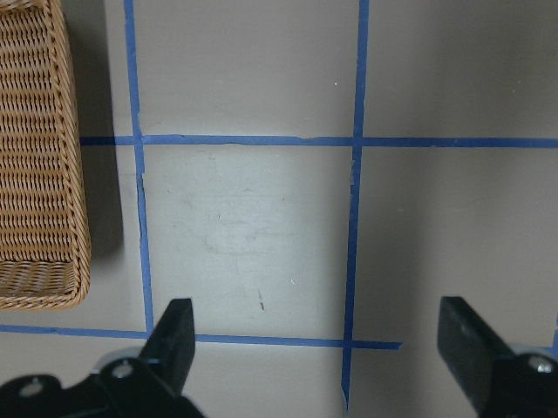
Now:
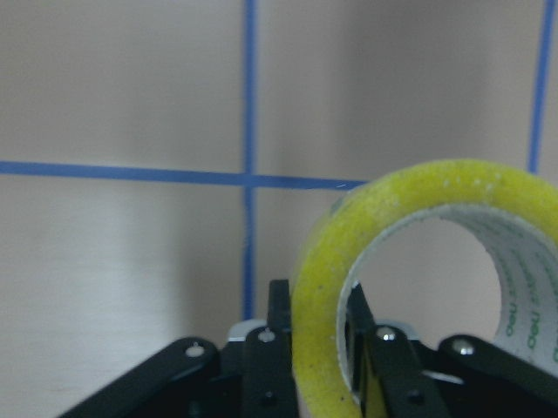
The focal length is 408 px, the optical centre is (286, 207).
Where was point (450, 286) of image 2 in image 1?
out of view
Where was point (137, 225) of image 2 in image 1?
out of view
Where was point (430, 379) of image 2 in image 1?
on the gripper
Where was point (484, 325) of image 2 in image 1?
out of view
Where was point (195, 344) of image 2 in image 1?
on the gripper
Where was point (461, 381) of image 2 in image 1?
on the gripper
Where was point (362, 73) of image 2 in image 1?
out of view
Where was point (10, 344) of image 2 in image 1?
[207, 39]
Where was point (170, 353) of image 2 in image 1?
on the gripper
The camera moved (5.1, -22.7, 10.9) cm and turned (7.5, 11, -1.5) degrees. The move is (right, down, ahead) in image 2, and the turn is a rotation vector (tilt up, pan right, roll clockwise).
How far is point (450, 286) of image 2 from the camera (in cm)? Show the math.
Match in image 1: out of view, so can't triangulate
Depth ≈ 34.9 cm
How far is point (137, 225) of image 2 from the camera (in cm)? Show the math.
Match in image 1: out of view, so can't triangulate
Depth ≈ 31.3 cm
